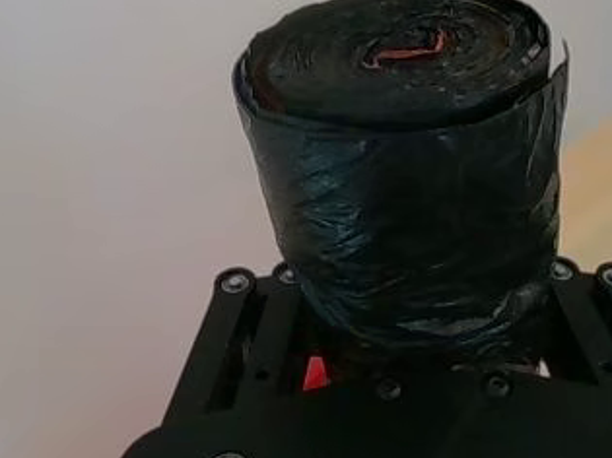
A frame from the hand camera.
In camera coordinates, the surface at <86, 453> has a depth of 18 inches.
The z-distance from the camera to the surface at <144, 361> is 18 inches.
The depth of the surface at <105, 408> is 18 inches.
